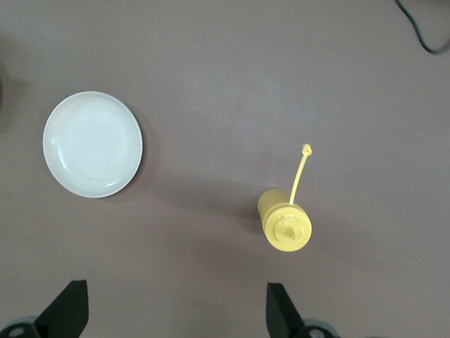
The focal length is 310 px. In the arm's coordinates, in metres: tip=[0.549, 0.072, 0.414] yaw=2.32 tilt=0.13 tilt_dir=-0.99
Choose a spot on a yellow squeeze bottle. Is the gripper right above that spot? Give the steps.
Yellow squeeze bottle: at (286, 223)
Where the gripper would land: (221, 189)
Gap right in the picture ≈ 0.094 m
Gap up in the picture ≈ -0.021 m
Picture right, in the arm's axes = (cos(yaw), sin(yaw)) = (cos(2.32), sin(2.32)) = (-0.681, 0.732)
Picture up, in the arm's axes = (-sin(yaw), cos(yaw)) = (-0.732, -0.681)
Move = gap right · picture right + gap up · picture up = 0.094 · (-0.681, 0.732) + (-0.021) · (-0.732, -0.681) = (-0.049, 0.083) m
Target = tip + move = (0.549, 0.072) + (-0.049, 0.083) = (0.500, 0.155) m
Distance to move = √((-0.049)² + 0.083²) = 0.096 m
Lined up (within 0.02 m)? 0.096 ≥ 0.02, so no
